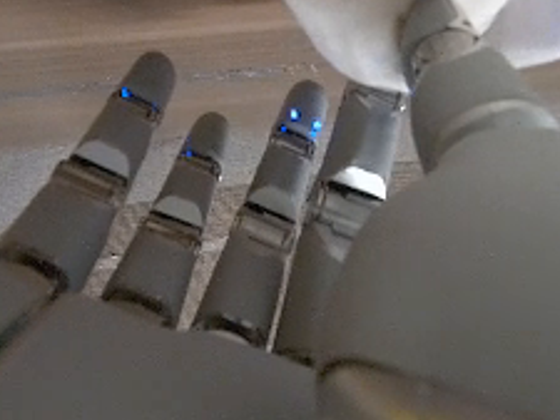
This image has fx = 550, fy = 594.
**Question:** What's the depth to the point at x=46, y=217 in inches? Round it.
**Answer:** I'd say 4 inches.

**Question:** Which would the camera see as farther away: the point at x=292, y=177 or the point at x=16, y=28?
**Answer:** The more distant is the point at x=16, y=28.

**Question:** What is the depth value of the point at x=379, y=26 in inches? Round it.
**Answer:** That's 5 inches.

**Question:** Work out how far the point at x=202, y=170 is from the camera's viewpoint. [inches] Round it.
**Answer:** I'd estimate 6 inches.

**Question:** How far off is the point at x=46, y=140 from whoever took this picture in inches? Round it.
**Answer:** Estimated at 21 inches.

**Question:** i need the depth for the point at x=170, y=33
[inches] Round it.
**Answer:** I'd estimate 9 inches.

**Question:** Judging from the image, how far is the point at x=170, y=33 from the point at x=379, y=26 in inches? Round it.
**Answer:** roughly 5 inches

